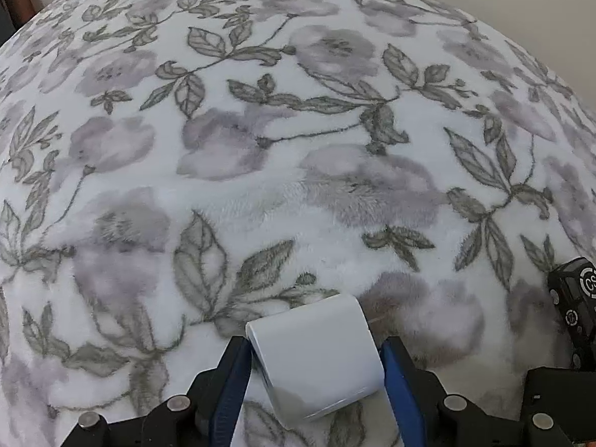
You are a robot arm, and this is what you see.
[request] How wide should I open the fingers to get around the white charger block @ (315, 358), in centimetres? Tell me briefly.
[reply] The width across the white charger block @ (315, 358) works out to 4.2 cm.
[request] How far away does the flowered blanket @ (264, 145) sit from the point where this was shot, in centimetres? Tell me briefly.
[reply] Looking through the camera, the flowered blanket @ (264, 145) is about 15.8 cm away.
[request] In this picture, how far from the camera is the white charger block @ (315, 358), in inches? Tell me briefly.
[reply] The estimated depth of the white charger block @ (315, 358) from the camera is 4.2 in.
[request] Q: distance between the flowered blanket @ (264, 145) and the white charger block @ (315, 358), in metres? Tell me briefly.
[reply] The flowered blanket @ (264, 145) and the white charger block @ (315, 358) are 0.113 m apart.
